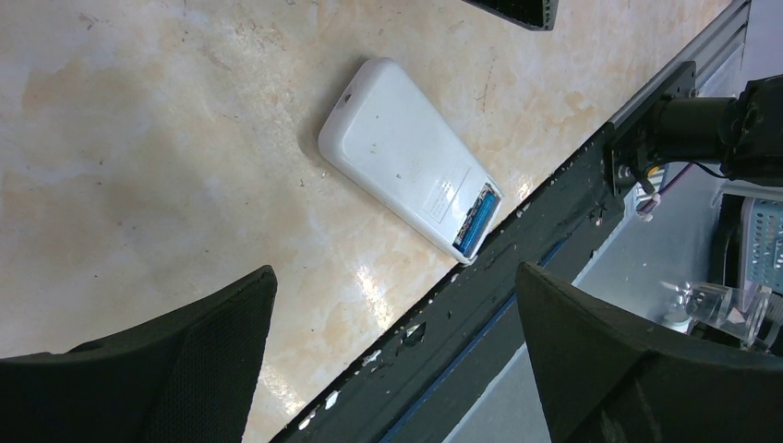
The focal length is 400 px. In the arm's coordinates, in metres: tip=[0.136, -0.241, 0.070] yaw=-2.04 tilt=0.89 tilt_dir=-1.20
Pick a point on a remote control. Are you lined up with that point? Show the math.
Remote control: pixel (407, 170)
Where the gripper would land if lowered vertically: (319, 237)
Offset right in the picture ≈ 0.039 m
Offset up in the picture ≈ 0.032 m
Picture right, in the arm's axes = (cos(yaw), sin(yaw)) = (cos(-2.04), sin(-2.04)) = (-0.452, -0.892)
Picture up, in the arm's axes = (-sin(yaw), cos(yaw)) = (0.892, -0.452)
Move = offset right · picture right + offset up · picture up = 0.039 · (-0.452, -0.892) + 0.032 · (0.892, -0.452) = (0.011, -0.049) m
Target = tip + move = (0.136, -0.241) + (0.011, -0.049) = (0.147, -0.290) m
Distance to move = √(0.011² + (-0.049)²) = 0.050 m
Lined up (within 0.02 m)? 0.050 ≥ 0.02, so no
